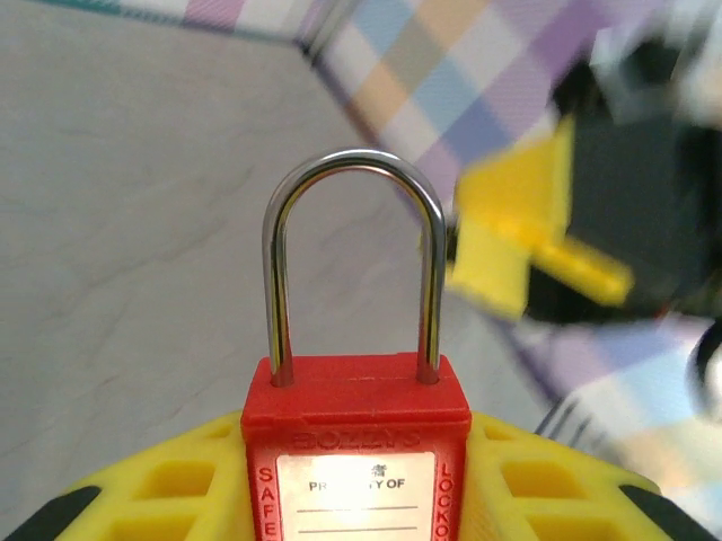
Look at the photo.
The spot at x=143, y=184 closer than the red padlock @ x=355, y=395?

No

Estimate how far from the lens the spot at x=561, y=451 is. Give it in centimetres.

It's 7.3 cm away.

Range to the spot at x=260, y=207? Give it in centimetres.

50.5 cm.

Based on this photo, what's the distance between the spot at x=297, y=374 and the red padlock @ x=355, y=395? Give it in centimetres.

Close to 1.3 cm.

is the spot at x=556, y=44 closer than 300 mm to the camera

No

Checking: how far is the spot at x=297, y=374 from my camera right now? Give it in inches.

The depth is 3.4 in.

